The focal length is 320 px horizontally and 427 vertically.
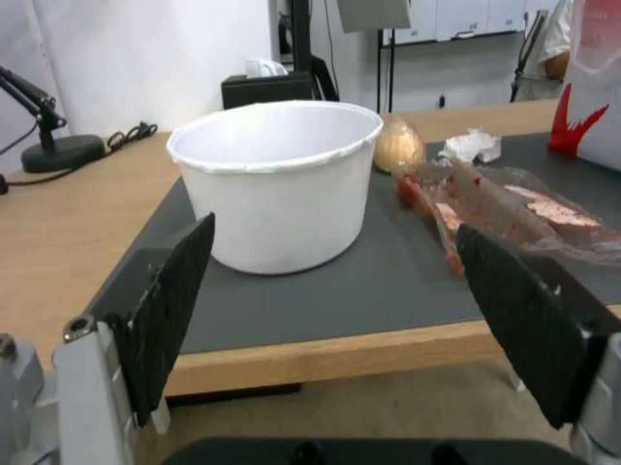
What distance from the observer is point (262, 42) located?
30.65 inches

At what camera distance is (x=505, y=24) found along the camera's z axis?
9.230ft

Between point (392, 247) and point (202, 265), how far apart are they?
25.2 cm

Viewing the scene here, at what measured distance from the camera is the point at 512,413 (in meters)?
1.077

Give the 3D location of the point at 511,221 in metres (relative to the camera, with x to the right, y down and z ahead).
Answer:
(0.204, -0.008, 0.316)

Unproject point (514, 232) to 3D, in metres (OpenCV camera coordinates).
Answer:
(0.203, 0.000, 0.310)

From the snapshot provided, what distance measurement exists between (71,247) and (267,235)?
0.273 m

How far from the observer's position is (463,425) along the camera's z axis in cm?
105.3

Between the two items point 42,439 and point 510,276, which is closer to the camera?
point 42,439

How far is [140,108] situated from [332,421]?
936 mm

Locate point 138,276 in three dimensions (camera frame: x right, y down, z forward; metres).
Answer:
(-0.048, 0.009, 0.088)

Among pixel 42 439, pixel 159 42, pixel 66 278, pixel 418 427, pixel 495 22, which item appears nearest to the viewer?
pixel 42 439

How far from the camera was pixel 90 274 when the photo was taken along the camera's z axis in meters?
0.332

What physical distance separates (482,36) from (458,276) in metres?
3.243

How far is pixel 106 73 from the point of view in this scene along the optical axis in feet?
2.536

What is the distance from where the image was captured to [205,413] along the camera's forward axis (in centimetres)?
114.5

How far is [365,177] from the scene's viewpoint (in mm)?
317

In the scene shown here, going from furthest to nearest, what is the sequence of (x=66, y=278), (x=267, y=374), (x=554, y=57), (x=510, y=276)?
(x=554, y=57) > (x=66, y=278) > (x=267, y=374) > (x=510, y=276)

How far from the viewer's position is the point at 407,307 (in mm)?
266

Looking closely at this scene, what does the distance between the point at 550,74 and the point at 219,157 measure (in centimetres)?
217.7

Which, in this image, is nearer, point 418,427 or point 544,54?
point 418,427

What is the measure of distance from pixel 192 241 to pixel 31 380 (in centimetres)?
4.9
